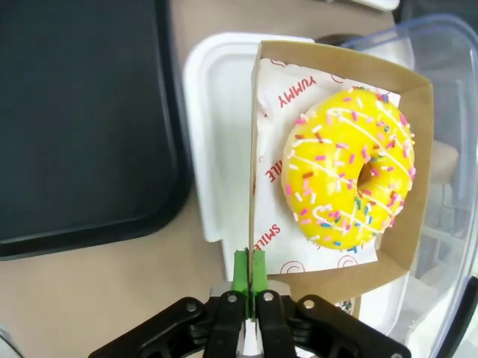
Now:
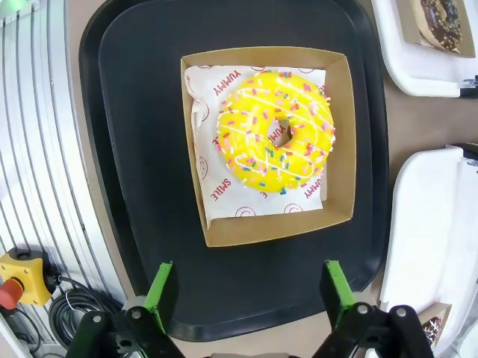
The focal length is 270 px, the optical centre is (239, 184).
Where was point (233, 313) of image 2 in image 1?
[17, 227]
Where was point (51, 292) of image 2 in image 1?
out of view
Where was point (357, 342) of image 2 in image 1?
on the gripper
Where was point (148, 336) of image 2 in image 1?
on the gripper
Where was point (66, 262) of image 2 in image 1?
out of view
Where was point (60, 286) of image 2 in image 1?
out of view
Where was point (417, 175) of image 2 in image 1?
[214, 56]
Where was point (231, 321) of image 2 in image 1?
[17, 237]
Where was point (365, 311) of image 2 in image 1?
on the gripper
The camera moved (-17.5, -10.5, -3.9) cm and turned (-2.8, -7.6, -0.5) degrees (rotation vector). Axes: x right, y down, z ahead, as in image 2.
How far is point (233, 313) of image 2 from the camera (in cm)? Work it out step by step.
Match in image 1: (17, 227)
Lens distortion: too large to triangulate
Estimated depth ≈ 25.8 cm
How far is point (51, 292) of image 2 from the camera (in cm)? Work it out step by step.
Match in image 1: out of view, so can't triangulate
Estimated depth ≈ 33.8 cm
